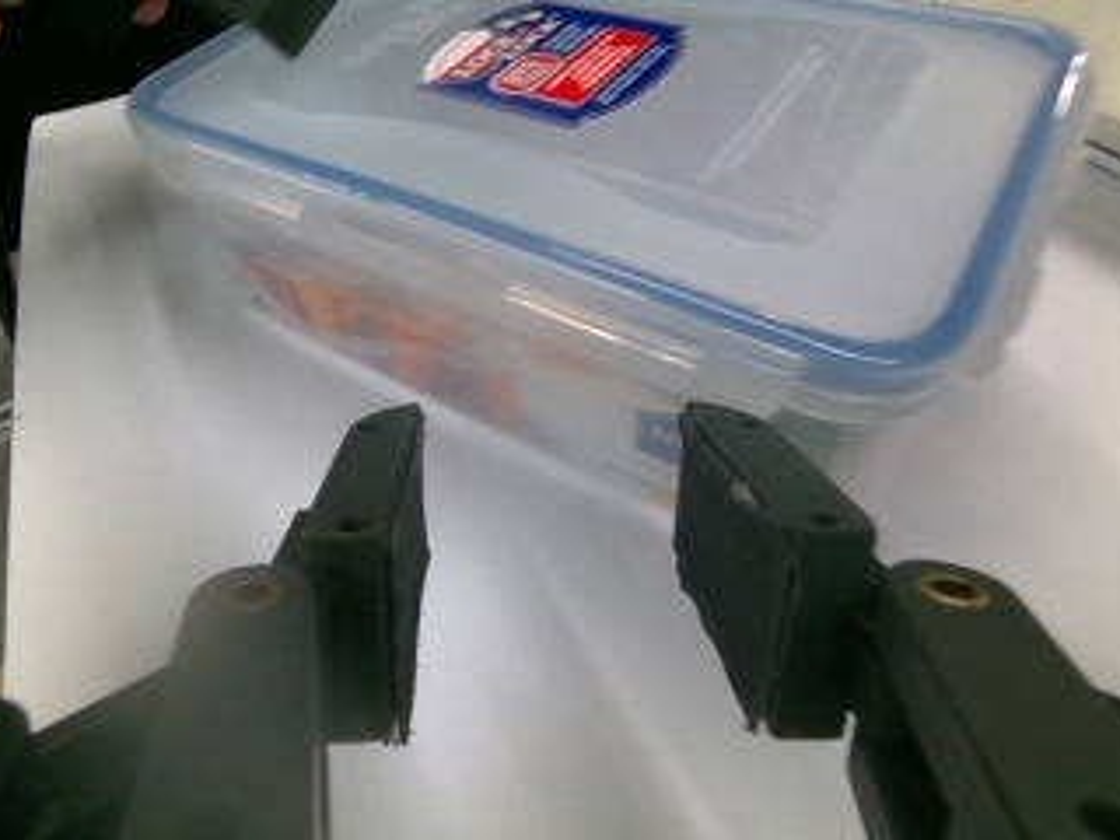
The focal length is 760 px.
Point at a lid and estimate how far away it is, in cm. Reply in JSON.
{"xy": [768, 159], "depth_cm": 14.3}
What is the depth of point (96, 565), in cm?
18.4
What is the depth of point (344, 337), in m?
0.21
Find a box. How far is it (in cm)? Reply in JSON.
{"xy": [607, 208], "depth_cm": 13.9}
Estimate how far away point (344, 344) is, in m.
0.21
